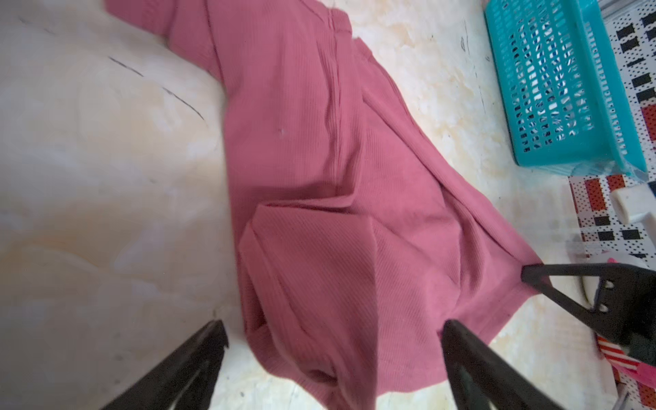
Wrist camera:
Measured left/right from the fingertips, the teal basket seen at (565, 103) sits 312 millimeters to the right.
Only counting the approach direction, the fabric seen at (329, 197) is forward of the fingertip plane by 68 millimeters.
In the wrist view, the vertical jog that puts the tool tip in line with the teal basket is 62 millimeters up.
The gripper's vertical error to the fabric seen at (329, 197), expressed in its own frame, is 26 millimeters up.
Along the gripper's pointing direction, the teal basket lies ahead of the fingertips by 265 millimeters.
